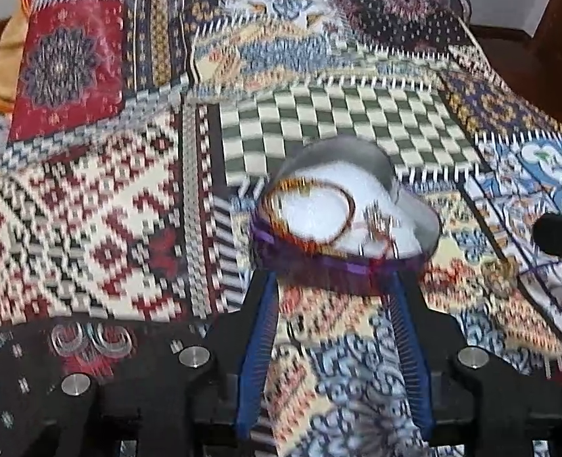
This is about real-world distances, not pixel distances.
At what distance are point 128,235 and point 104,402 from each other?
0.545 ft

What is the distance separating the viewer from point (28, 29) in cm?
43.4

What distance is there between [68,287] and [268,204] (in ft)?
0.392

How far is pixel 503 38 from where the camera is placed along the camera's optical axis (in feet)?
5.762

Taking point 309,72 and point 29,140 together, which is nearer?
point 309,72

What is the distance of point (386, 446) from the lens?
0.152 m

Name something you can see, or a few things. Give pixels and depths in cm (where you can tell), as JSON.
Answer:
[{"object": "purple heart-shaped tin", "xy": [334, 265], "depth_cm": 19.3}, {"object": "patchwork bedspread", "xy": [334, 123], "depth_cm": 29.5}, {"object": "red beaded bracelet", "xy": [341, 216]}]

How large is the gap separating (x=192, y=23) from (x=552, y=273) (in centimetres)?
50.0

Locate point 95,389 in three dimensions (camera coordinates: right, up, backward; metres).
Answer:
(-0.039, -0.034, -0.073)

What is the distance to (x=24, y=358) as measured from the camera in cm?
16.4

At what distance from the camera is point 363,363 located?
7.11 inches

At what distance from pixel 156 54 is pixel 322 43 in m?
0.217

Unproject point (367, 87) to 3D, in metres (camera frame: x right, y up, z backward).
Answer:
(0.073, 0.120, -0.323)

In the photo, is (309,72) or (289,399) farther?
(309,72)

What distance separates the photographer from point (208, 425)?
0.225 feet

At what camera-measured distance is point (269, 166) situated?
0.854 feet

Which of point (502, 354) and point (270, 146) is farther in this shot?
point (270, 146)

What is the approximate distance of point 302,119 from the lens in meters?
0.286
